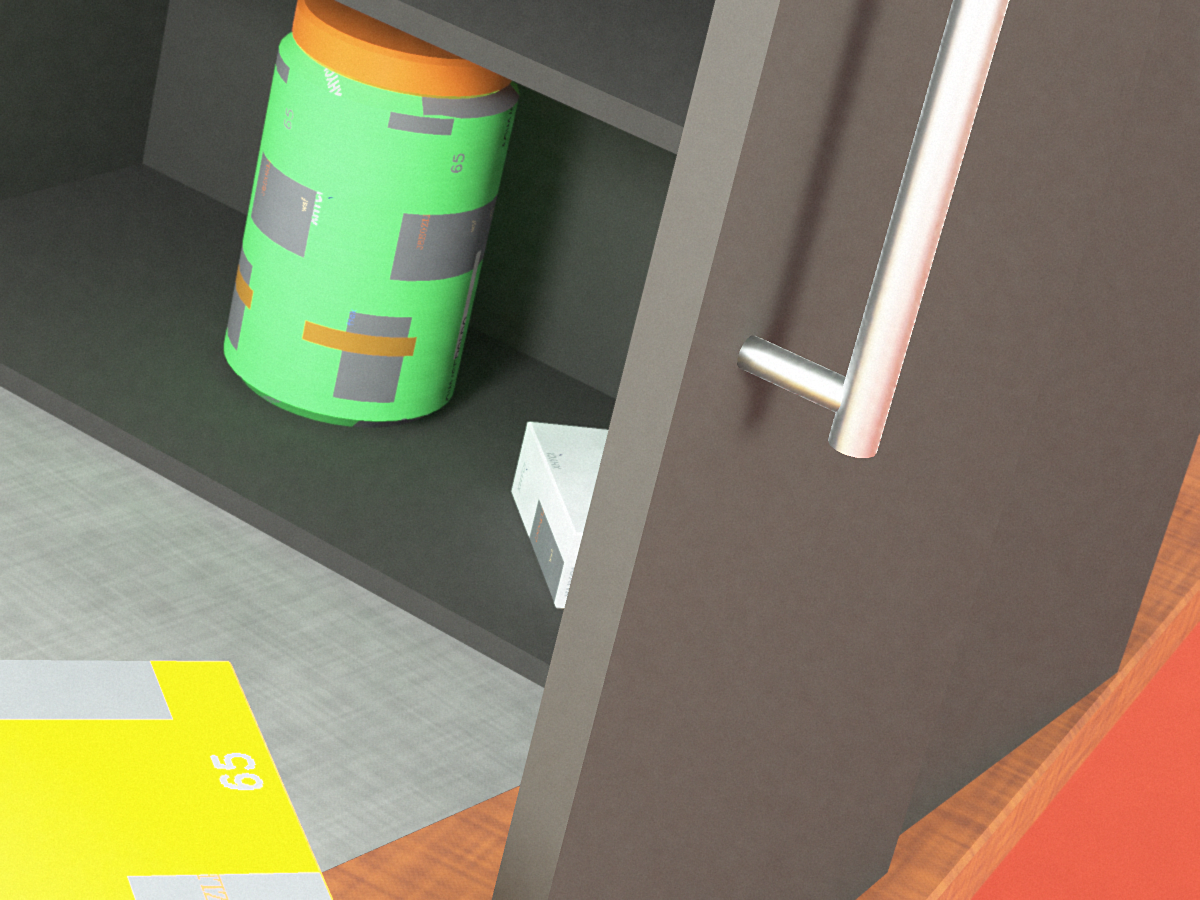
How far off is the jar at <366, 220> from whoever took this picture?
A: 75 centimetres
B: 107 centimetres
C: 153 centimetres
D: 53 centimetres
B
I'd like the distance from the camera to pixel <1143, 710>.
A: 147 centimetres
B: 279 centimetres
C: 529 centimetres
B
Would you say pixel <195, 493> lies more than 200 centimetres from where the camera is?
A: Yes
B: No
B
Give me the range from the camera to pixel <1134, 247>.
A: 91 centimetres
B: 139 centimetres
A
